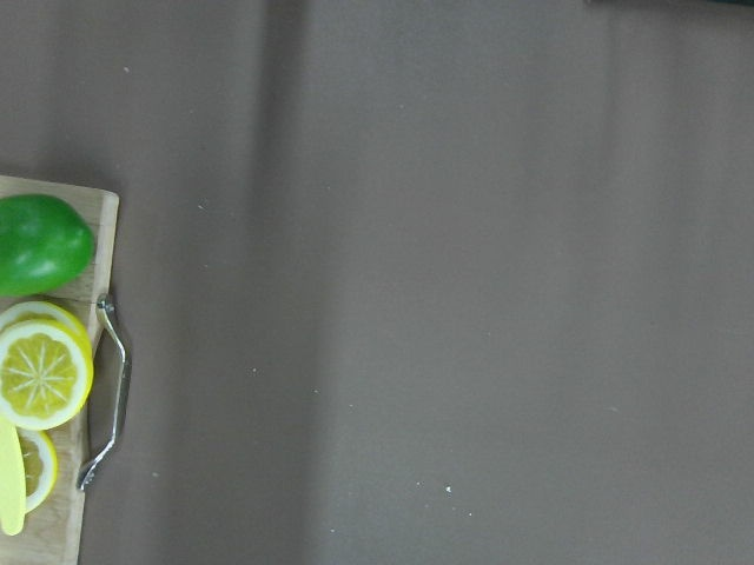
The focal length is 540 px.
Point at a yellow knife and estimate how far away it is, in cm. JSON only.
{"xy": [12, 458], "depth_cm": 30.7}
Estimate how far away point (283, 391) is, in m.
0.33
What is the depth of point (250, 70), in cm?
32.1
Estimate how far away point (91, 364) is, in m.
0.30
